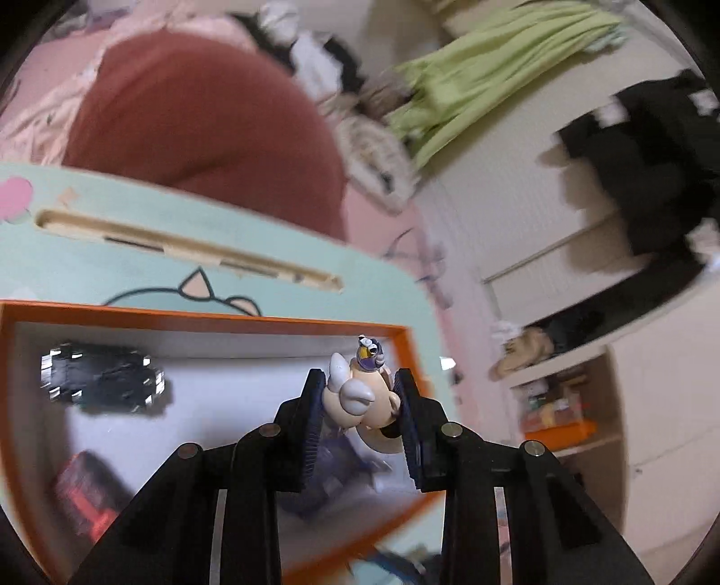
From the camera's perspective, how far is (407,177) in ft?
2.717

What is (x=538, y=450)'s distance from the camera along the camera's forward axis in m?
0.060

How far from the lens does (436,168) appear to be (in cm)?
92.9

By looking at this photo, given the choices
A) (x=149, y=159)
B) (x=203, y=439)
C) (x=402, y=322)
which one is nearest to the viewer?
(x=203, y=439)

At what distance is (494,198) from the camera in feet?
2.510

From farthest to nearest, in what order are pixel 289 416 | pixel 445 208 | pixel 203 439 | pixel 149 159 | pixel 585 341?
pixel 445 208 > pixel 585 341 > pixel 149 159 > pixel 203 439 > pixel 289 416

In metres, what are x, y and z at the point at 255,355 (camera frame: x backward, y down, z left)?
(-0.167, 0.031, 0.067)

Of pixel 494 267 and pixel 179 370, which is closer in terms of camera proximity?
pixel 179 370

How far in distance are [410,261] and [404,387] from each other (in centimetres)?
68.6

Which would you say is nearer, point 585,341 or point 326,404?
point 326,404

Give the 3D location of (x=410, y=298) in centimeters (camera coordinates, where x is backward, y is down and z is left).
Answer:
(-32.9, -1.0, -5.9)

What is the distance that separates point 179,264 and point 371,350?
0.143 metres

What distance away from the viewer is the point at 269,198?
24.2 cm

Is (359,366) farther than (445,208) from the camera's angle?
No

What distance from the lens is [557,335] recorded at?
0.618 meters

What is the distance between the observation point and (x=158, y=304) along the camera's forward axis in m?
0.138

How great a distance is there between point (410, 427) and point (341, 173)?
29.4 cm

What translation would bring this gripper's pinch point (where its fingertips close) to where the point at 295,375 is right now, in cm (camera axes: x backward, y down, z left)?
(-5.7, 1.3, 4.5)

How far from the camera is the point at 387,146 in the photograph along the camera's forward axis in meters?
0.775

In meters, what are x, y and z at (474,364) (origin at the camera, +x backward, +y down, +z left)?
(-0.782, 0.175, -0.345)

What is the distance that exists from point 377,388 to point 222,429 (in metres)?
0.106

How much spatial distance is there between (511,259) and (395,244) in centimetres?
35.1

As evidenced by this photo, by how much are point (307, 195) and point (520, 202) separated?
2.347ft

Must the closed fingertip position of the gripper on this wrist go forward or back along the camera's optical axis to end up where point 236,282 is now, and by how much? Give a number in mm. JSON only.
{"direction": "forward", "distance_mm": 53}

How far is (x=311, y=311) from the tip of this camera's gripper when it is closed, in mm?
103

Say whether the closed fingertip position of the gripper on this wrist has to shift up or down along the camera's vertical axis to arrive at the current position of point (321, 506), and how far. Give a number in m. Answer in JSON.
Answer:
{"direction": "down", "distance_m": 0.100}

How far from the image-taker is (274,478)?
0.205ft
